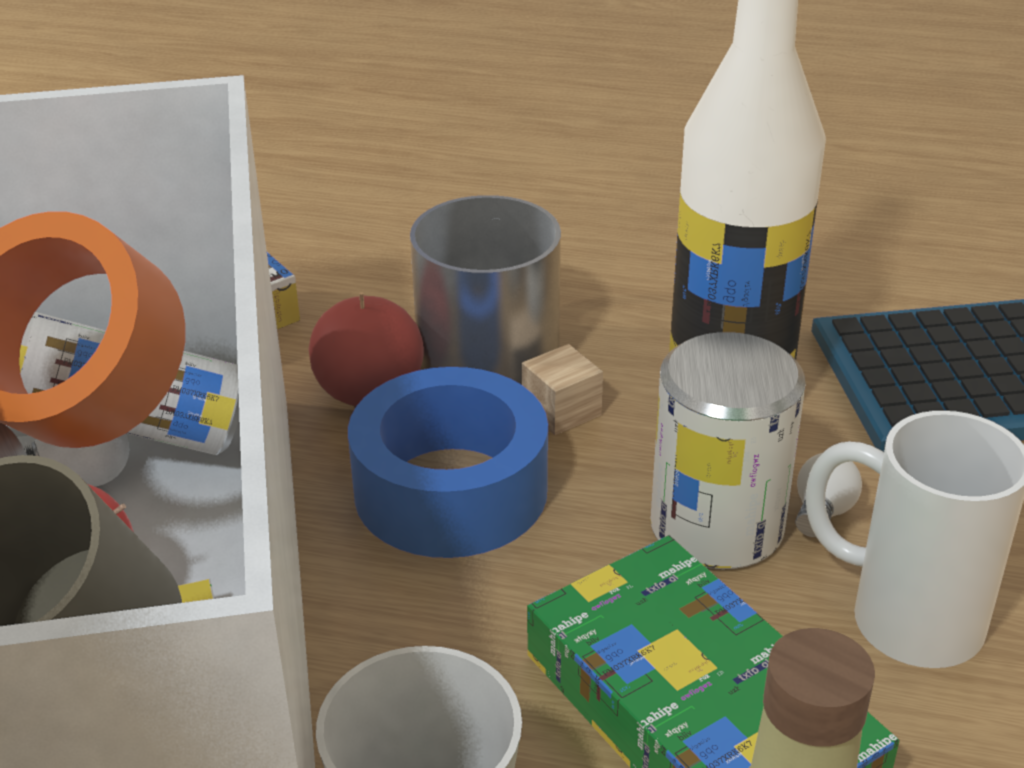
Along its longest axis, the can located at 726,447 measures 125 mm.
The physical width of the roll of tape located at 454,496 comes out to 107 mm.
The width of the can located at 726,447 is 72 mm.
